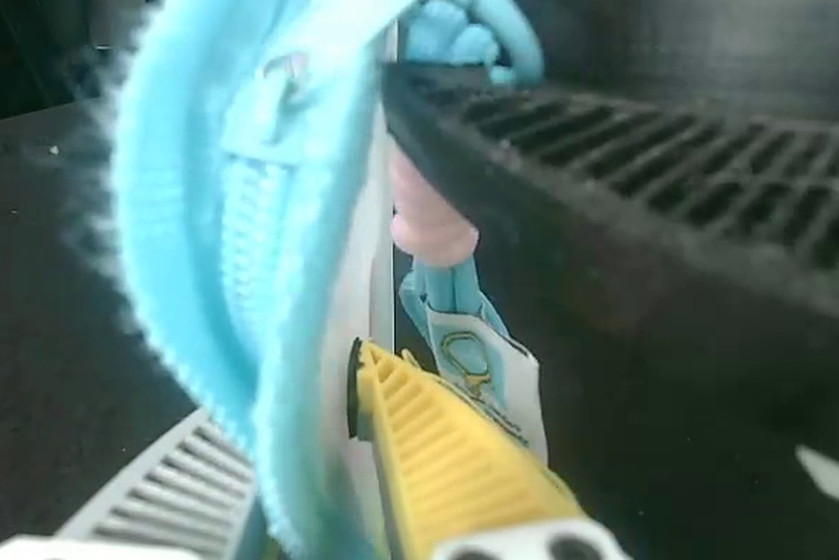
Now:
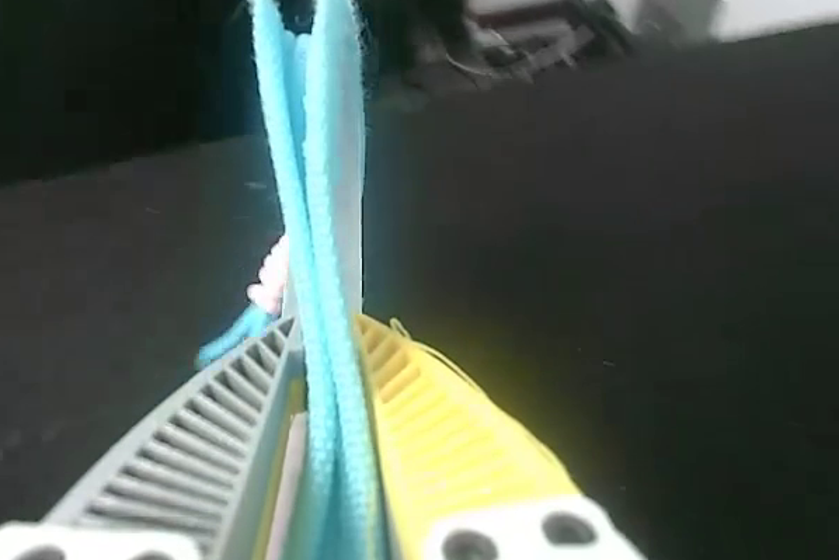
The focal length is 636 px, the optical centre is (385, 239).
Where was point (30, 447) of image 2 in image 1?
out of view
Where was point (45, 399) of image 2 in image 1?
out of view
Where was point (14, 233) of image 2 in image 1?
out of view
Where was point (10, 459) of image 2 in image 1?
out of view
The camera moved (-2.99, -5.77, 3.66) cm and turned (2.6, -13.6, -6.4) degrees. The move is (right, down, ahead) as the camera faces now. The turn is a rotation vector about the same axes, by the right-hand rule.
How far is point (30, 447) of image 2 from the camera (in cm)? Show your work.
Match in image 1: out of view, so can't triangulate
Depth ≈ 32.4 cm
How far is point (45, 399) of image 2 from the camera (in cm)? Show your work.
Match in image 1: out of view, so can't triangulate
Depth ≈ 34.6 cm
